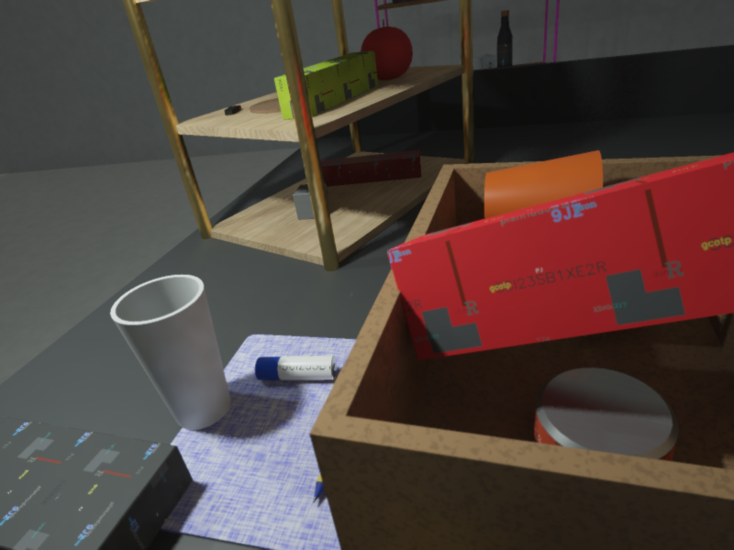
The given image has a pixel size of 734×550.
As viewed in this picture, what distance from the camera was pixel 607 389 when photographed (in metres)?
0.334

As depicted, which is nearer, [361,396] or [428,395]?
[361,396]

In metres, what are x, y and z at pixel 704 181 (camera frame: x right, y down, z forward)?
(0.170, -0.048, 0.247)

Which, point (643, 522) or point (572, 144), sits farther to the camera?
point (572, 144)

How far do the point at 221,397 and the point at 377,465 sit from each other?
219 millimetres

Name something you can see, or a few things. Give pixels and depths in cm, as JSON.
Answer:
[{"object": "battery", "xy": [295, 368], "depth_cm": 42.5}, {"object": "can", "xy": [605, 414], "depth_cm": 31.5}, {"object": "box", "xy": [372, 168], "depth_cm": 82.6}]

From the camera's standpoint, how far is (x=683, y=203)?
0.827ft

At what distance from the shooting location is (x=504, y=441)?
0.209 meters

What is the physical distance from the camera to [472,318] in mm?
308

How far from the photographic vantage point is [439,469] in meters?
0.213

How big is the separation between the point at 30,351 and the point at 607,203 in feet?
7.012

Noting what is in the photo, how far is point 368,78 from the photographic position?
69.9cm

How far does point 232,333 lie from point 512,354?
0.938ft

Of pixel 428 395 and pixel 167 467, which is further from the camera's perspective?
pixel 428 395

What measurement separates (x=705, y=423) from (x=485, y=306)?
187 millimetres

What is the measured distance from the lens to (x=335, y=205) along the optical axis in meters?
0.767

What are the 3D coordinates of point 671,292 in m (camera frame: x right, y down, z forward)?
(0.163, 0.010, 0.262)

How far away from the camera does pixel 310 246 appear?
2.140 feet
